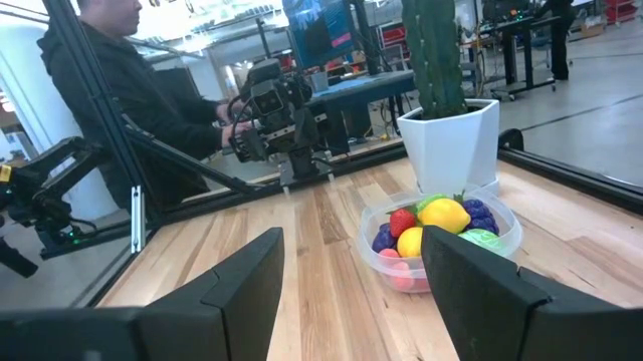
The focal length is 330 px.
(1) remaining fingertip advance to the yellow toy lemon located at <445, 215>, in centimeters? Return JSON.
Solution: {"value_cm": 22.5}
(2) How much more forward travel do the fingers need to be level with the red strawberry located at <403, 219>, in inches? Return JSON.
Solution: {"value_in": 10.1}
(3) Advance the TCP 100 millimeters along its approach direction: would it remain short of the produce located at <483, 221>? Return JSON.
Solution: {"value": true}
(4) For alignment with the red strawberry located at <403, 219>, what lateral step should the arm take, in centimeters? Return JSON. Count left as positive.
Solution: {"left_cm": -8.6}
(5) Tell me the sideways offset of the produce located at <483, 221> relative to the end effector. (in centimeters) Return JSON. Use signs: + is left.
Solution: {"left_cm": -16.9}
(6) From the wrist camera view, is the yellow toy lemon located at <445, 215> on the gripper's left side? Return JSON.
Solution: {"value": false}
